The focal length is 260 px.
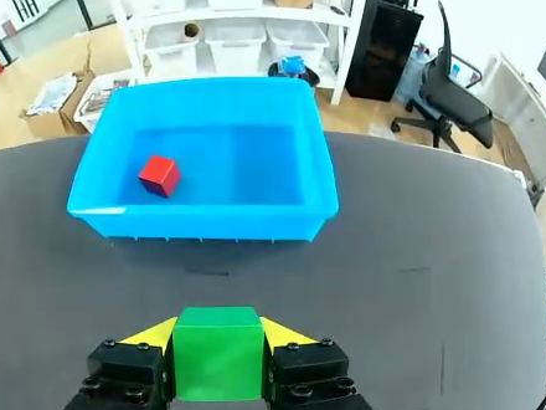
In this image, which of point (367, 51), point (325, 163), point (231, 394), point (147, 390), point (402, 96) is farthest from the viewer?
point (402, 96)

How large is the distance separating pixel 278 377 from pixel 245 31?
1483 mm

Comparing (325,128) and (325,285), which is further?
(325,128)

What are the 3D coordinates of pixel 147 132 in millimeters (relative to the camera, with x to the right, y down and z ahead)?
(-155, -96, 297)

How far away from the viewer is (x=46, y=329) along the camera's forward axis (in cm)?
17.1

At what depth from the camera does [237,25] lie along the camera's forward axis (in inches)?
46.05

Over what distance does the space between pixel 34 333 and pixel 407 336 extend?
0.389 m

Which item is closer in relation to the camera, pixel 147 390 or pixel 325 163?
pixel 147 390

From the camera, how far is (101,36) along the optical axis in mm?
1822

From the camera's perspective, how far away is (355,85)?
147.3cm

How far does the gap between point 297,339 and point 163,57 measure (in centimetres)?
142.4

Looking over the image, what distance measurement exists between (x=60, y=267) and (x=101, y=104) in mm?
1320

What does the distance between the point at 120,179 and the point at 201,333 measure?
24.8cm

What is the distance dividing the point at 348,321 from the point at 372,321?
26 millimetres

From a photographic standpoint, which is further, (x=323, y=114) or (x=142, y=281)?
(x=323, y=114)

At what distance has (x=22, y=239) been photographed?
0.212 metres

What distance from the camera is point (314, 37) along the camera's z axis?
118.5cm

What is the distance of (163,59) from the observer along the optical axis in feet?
3.692

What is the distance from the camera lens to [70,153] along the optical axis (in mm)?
284

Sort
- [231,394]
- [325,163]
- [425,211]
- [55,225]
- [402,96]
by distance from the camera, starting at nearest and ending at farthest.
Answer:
[231,394] < [325,163] < [55,225] < [425,211] < [402,96]

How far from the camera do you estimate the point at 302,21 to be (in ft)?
3.938

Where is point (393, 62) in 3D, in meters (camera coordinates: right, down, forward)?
(0.753, -0.850, 1.286)

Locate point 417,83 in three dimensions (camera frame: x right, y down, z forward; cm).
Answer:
(99.1, -81.1, 142.7)
